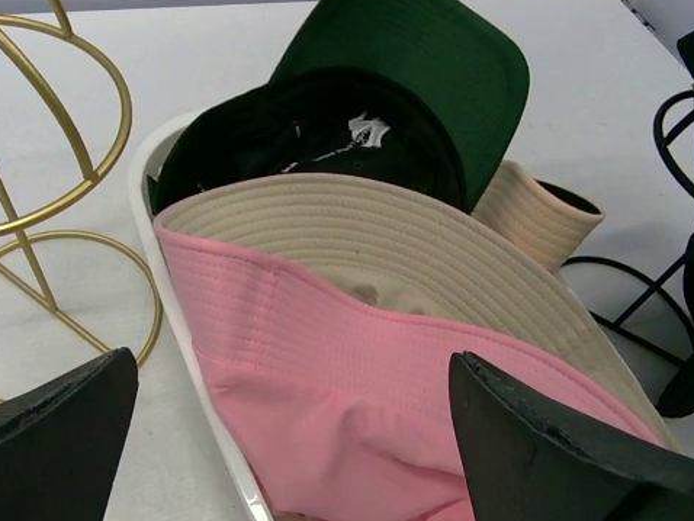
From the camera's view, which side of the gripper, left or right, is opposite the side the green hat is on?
left

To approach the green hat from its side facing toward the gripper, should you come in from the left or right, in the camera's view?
left

